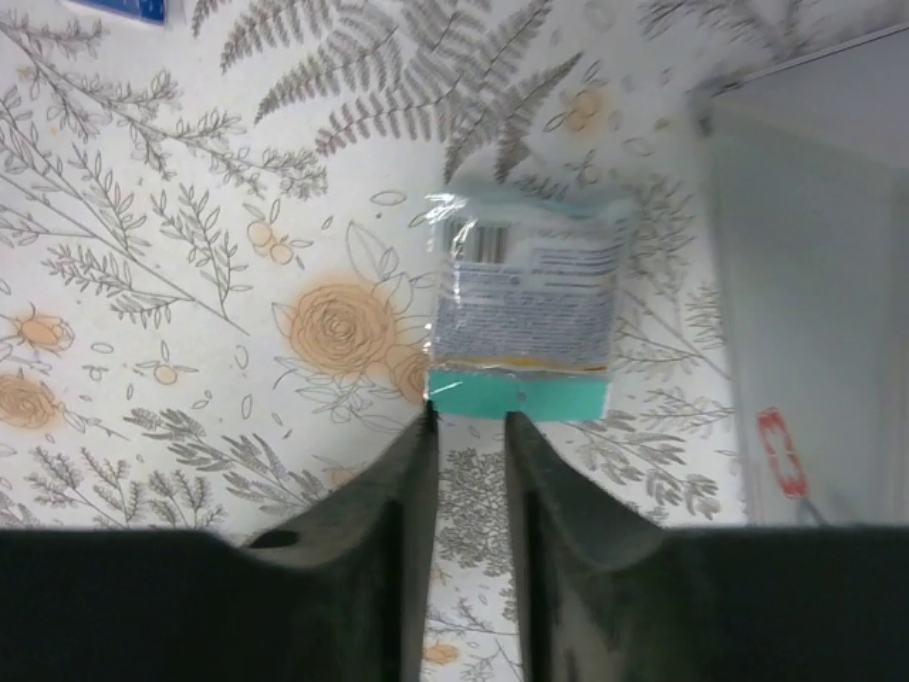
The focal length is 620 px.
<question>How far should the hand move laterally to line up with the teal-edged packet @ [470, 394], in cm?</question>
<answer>left by 0.1</answer>
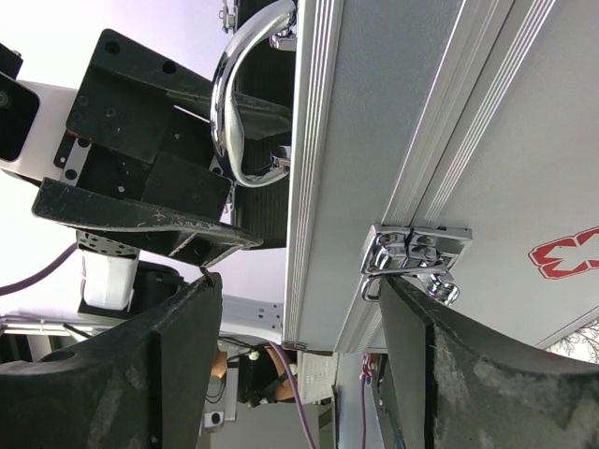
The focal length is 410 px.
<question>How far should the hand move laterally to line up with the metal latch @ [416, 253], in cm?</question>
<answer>right by 4.1</answer>
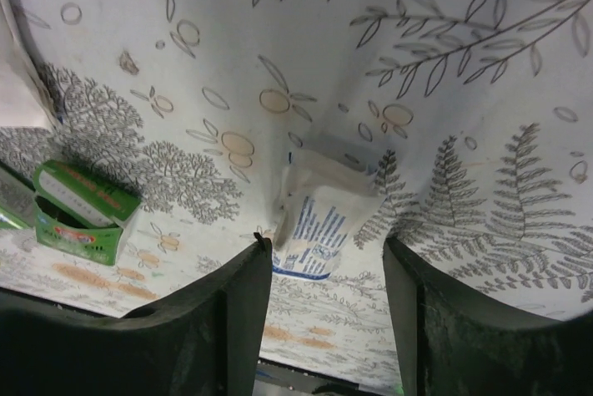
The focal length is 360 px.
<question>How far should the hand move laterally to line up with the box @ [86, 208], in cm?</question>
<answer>left by 9.3</answer>
